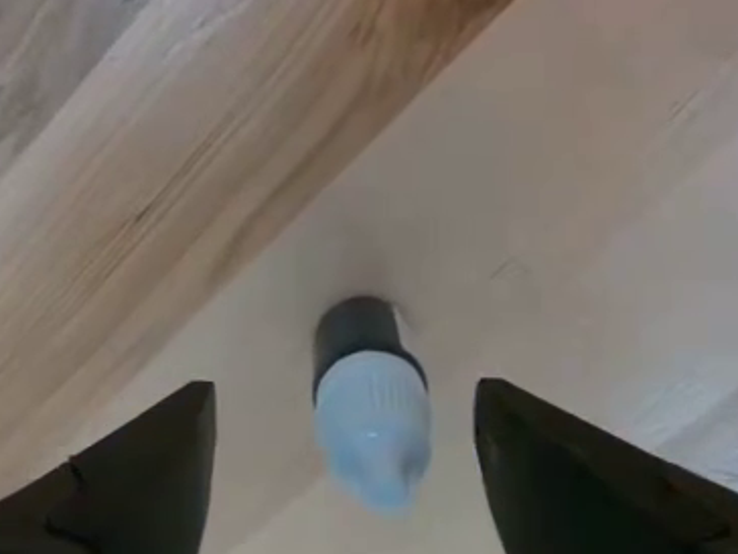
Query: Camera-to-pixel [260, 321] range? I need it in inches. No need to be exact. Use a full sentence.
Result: Seen from the camera, pixel [260, 321] lies at a depth of 5 inches.
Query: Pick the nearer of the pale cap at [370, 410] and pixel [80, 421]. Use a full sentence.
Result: Depth-wise, of the pale cap at [370, 410] and pixel [80, 421], the nearer is the pale cap at [370, 410].
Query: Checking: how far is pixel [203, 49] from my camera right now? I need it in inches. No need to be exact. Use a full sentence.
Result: The distance from the camera to pixel [203, 49] is 4 inches.
